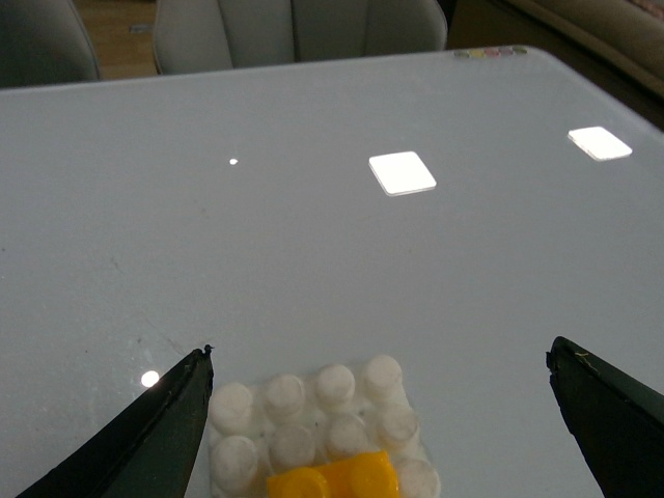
Fingers up or down in cam image for the yellow block at 332,479: down
the yellow block at 332,479 axial distance ahead of gripper: 1.4 inches
